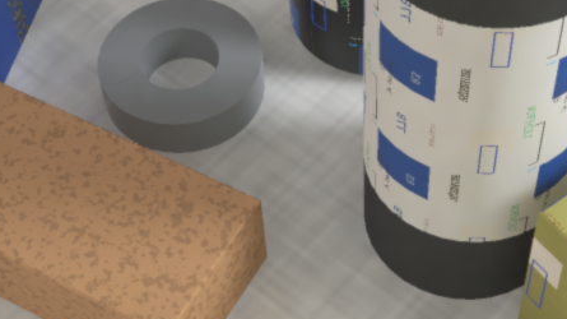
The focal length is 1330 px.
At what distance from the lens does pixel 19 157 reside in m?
0.482

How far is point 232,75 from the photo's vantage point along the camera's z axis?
20.73 inches

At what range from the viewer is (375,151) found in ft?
1.470

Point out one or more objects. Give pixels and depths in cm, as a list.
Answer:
- box (77, 226): 46.4 cm

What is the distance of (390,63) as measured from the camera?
0.399m

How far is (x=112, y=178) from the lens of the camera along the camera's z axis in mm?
475

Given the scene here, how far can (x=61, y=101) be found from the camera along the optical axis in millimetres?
548

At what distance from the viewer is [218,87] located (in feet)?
1.718
